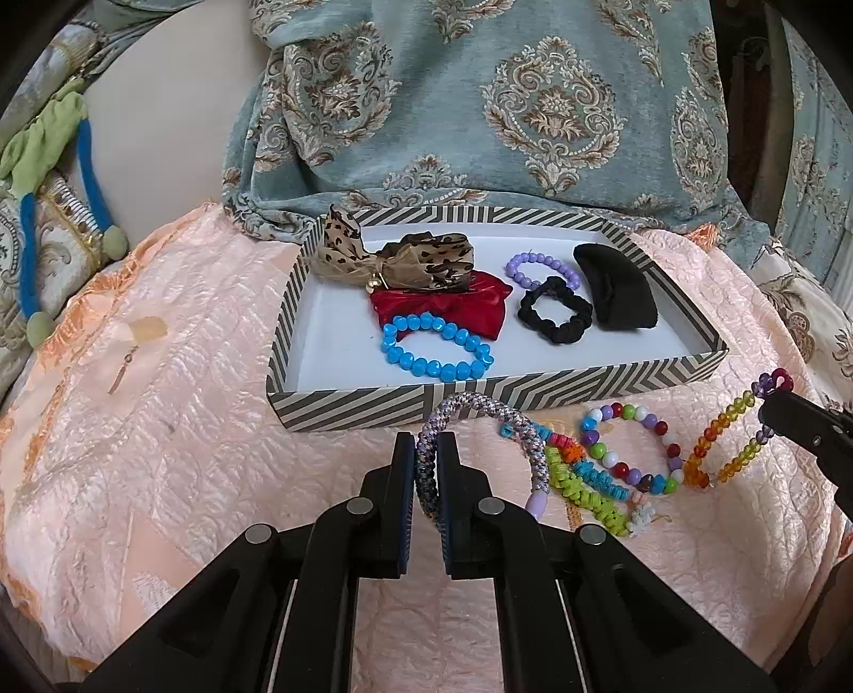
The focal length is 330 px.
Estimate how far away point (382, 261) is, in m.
0.247
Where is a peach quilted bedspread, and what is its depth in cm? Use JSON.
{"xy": [160, 453], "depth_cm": 13.3}
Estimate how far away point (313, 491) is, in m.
0.147
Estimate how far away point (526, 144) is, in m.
0.357
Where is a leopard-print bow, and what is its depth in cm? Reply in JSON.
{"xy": [395, 262], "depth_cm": 23.8}
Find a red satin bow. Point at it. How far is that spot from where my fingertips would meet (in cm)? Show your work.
Where the fingertips would meet: pixel (426, 443), depth ≈ 13.1 cm
Red satin bow: pixel (453, 307), depth ≈ 23.0 cm
Ahead = object depth − fingertip depth = 23.0 − 13.1 = 9.9 cm
Right of the fingertips ≈ 2.0 cm
Down from the fingertips ≈ -7.1 cm
Distance = √(ahead² + right² + down²) = √(9.9² + 2.0² + (-7.1)²) = 12.3 cm
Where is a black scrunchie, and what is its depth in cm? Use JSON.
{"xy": [557, 309], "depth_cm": 25.6}
